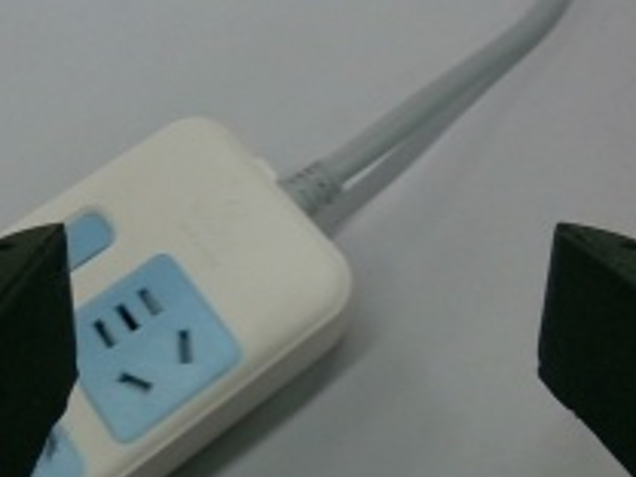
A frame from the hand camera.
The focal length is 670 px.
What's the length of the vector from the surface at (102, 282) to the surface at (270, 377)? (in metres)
0.047 m
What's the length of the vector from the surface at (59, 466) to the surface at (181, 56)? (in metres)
0.142 m
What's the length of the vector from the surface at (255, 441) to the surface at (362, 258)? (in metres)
0.059 m
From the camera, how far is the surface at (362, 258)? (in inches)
7.7 in
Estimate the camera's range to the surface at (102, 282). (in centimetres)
15.8 cm
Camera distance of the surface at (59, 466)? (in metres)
0.139 m
